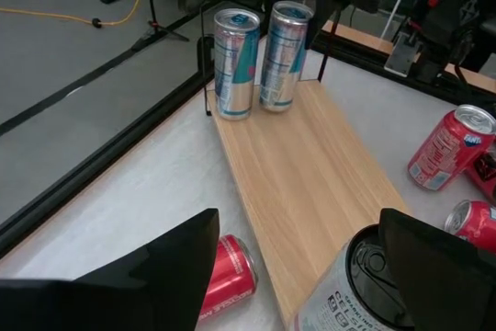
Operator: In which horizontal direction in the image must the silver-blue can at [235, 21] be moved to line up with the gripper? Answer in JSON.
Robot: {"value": "right"}
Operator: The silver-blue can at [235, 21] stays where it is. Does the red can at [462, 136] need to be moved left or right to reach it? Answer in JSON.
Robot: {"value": "left"}
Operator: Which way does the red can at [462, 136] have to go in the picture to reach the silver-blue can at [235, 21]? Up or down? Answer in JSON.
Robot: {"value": "up"}
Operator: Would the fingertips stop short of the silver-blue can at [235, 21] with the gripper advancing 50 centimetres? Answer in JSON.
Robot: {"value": false}
